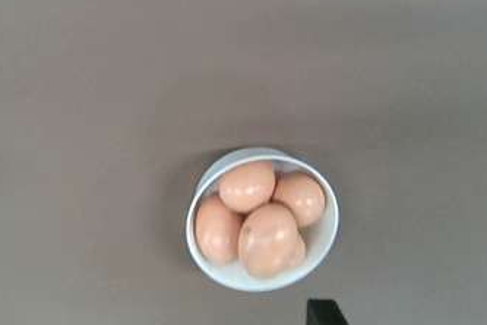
Prompt: Suppose the bowl located at column 319, row 234 gets bumped rightward in the photo. Does that move it toward the centre?
Options: yes | no
Response: no

Prompt: Taking rightward in the camera view as positive, is the sideways position of the tan-orange egg located at column 218, row 226 minus that of the gripper positive or negative?
Options: negative | positive
Response: positive

